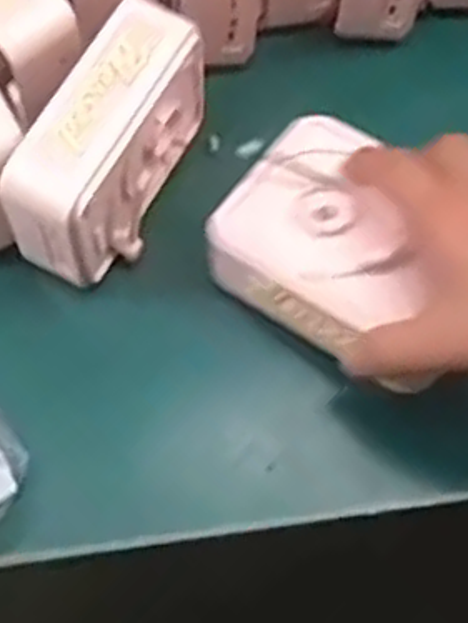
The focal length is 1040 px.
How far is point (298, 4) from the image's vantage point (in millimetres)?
583

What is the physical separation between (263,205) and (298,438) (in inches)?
5.45

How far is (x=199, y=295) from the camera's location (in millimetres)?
573

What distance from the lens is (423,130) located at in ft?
2.06

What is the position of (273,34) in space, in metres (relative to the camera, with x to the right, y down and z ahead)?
(0.023, -0.161, 0.596)

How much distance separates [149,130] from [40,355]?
14.3 centimetres

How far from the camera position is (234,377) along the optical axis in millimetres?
577

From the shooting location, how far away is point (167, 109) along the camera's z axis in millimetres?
515

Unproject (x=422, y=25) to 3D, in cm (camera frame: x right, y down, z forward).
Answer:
(10.9, -16.6, 60.4)

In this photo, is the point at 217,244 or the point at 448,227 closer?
the point at 448,227

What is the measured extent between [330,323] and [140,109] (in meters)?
0.14

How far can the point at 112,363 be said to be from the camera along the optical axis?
1.888 feet

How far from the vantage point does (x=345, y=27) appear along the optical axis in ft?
1.92

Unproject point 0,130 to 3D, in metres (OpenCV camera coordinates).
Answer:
(-0.111, -0.086, 0.482)

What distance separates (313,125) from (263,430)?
0.17m

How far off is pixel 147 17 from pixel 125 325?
0.17 meters

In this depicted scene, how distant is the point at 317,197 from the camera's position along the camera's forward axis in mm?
515

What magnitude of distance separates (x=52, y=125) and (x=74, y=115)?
13mm

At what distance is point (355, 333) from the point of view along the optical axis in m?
0.49
